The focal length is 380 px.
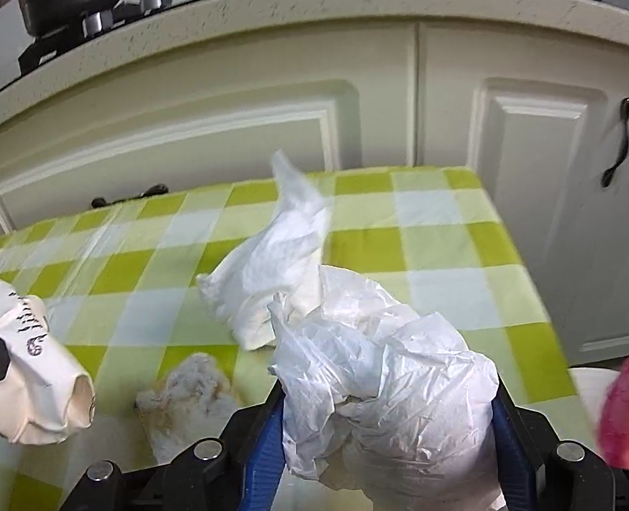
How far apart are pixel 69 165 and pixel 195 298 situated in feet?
1.102

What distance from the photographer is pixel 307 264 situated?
0.658 feet

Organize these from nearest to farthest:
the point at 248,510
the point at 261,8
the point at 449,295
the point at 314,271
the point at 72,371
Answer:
1. the point at 248,510
2. the point at 72,371
3. the point at 314,271
4. the point at 449,295
5. the point at 261,8

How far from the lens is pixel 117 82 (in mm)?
365

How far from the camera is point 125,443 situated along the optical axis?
195 millimetres

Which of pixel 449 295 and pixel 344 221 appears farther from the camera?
pixel 344 221

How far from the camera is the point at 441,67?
34.4 cm

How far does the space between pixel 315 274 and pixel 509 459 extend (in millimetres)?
146

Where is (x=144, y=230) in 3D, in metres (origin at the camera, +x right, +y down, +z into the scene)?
(-0.180, -0.028, 0.377)

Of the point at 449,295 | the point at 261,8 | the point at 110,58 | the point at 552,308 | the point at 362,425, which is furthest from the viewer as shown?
the point at 552,308

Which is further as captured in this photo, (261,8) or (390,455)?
(261,8)

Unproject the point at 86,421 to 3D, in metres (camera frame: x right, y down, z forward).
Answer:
(-0.095, 0.062, 0.124)

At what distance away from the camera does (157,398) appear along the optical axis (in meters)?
0.183

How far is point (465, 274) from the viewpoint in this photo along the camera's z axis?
10.23 inches

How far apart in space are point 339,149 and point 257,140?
9.3 cm

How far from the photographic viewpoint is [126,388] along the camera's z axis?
0.743 ft

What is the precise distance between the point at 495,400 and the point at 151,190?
46.8 cm

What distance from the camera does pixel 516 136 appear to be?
0.381m

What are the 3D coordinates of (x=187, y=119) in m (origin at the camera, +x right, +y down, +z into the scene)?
(-0.149, -0.154, 0.403)

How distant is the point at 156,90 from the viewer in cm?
37.5

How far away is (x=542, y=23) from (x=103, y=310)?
0.474m

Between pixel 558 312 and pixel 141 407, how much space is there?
0.646 m

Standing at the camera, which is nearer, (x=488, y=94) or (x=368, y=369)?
(x=368, y=369)
